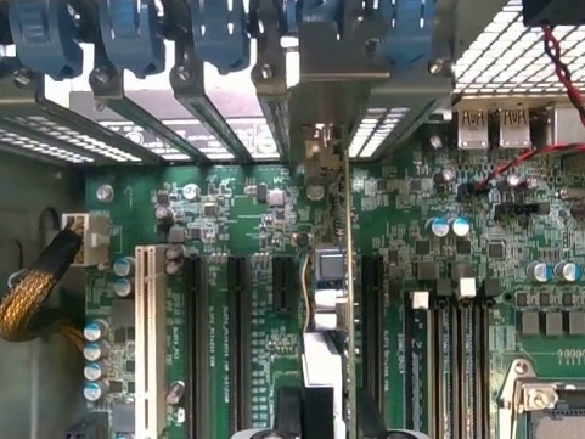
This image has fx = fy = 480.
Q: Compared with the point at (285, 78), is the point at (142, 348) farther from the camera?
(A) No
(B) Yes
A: B
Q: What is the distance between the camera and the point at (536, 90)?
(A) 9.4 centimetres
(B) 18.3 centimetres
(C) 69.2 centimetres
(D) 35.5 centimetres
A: B
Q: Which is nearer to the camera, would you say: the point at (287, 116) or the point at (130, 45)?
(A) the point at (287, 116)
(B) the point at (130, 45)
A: B
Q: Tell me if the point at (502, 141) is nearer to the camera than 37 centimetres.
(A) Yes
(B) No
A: A
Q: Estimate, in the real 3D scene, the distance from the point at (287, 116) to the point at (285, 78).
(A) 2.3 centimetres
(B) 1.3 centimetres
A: A
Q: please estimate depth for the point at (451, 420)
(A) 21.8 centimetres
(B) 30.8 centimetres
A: A
